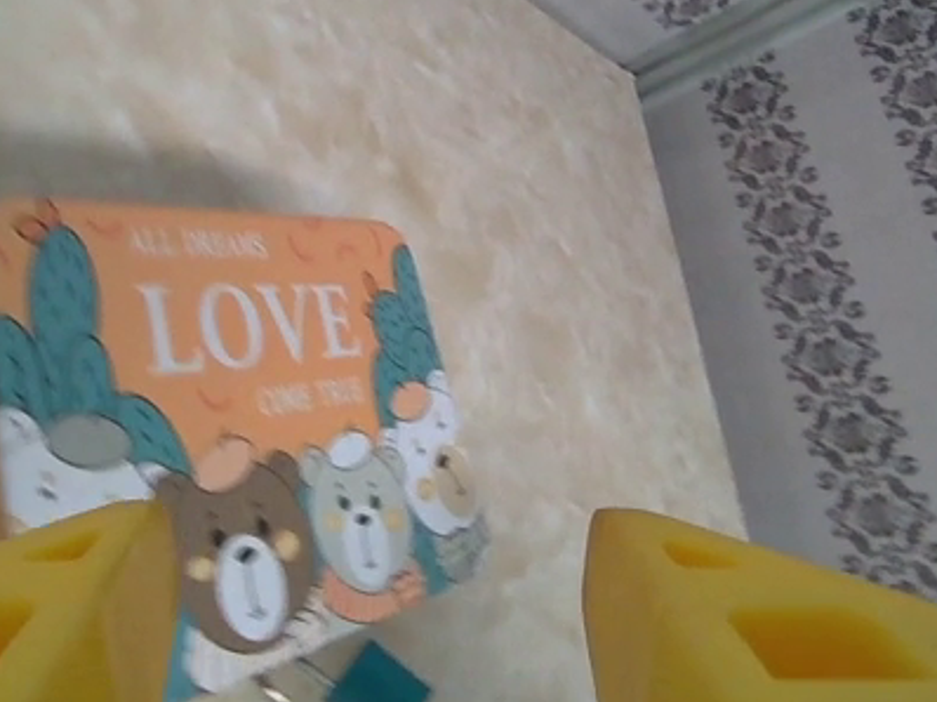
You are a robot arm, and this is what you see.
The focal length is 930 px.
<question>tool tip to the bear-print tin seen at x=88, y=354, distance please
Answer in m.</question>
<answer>About 0.157 m.</answer>
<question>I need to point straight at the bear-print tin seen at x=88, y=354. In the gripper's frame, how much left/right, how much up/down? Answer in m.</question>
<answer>Left by 0.074 m and down by 0.062 m.</answer>
